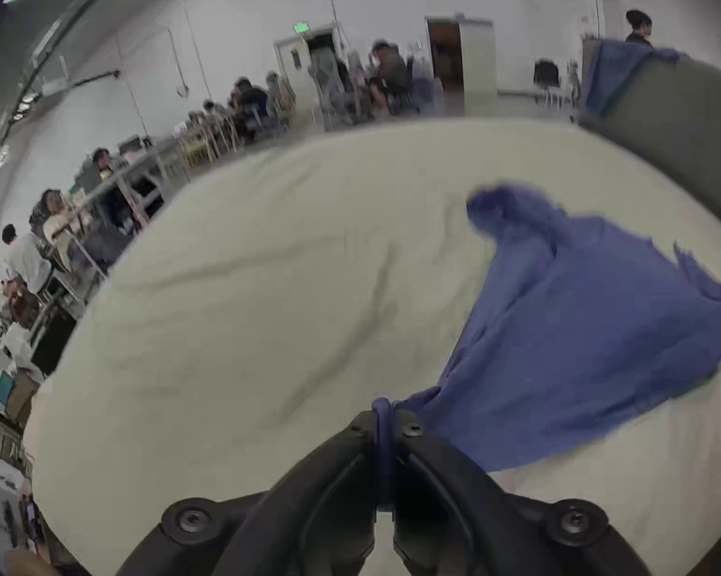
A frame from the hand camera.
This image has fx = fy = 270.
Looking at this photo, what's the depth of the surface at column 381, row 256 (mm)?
388 mm.
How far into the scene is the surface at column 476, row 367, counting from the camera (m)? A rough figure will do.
0.22 m.
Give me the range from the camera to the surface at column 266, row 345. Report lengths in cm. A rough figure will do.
31 cm.
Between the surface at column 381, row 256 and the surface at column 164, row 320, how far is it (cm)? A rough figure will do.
40 cm.
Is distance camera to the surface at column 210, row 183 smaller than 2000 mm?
Yes.
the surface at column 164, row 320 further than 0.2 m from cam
Yes.
